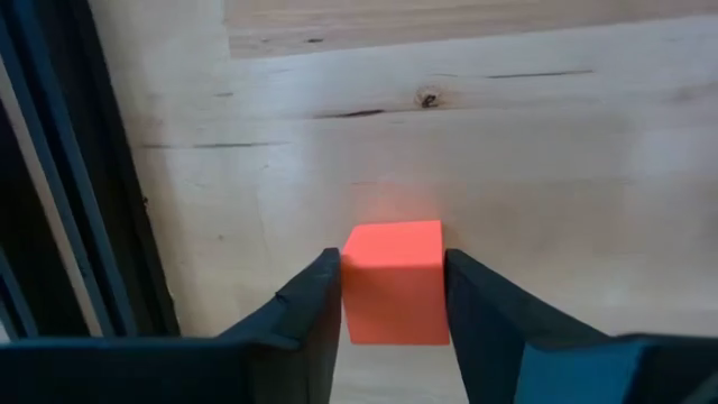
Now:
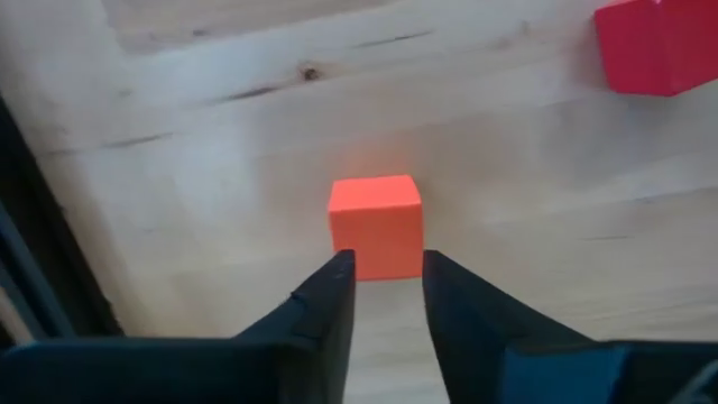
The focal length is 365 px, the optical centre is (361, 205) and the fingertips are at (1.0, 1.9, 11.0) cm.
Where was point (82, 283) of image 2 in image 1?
[151, 277]
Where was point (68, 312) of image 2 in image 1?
[133, 305]
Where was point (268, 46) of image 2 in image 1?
[391, 64]
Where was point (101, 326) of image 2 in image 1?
[161, 321]
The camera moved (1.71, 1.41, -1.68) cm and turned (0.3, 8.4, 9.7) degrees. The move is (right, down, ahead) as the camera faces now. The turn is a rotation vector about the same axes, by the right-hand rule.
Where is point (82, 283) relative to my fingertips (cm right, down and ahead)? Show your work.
Same point in image 1: (151, 277)
Lens distortion: small
Corrected for the turn = (151, 277) rotated by (-0.3, -8.4, -9.7) degrees = (90, 329)
Shift in y = 329 − 283 = 46 px
Pixels from centre = 329 − 205 = 124 px
Depth = (focal length × move down − pixels from centre × move ahead) ÷ shift = (365 × 1.41 − 124 × (-1.68)) ÷ 46 = (514.65 − (-208.32)) ÷ 46 = 722.97 ÷ 46 = 15.7 cm
Right of the camera ≈ -12.2 cm
Down from the camera ≈ 3.4 cm
From the fingertips = (right, down, depth) − fingertips = (-12.2, 3.4, 15.7) − (1.0, 1.9, 11.0) = (-13.2, 1.5, 4.7) cm
Would closing now pinch that exact spot? no
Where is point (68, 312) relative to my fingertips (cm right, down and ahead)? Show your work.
Same point in image 1: (133, 305)
Lens distortion: small
Corrected for the turn = (133, 305) rotated by (-0.3, -8.4, -9.7) degrees = (74, 364)
Shift in y = 364 − 312 = 52 px
Pixels from centre = 364 − 205 = 159 px
Depth = (focal length × move down − pixels from centre × move ahead) ÷ shift = (365 × 1.41 − 159 × (-1.68)) ÷ 52 = (514.65 − (-267.12)) ÷ 52 = 781.77 ÷ 52 = 15.0 cm
Right of the camera ≈ -12.2 cm
Down from the camera ≈ 4.5 cm
From the fingertips = (right, down, depth) − fingertips = (-12.2, 4.5, 15.0) − (1.0, 1.9, 11.0) = (-13.2, 2.6, 4.0) cm
Would closing now pinch that exact spot? no
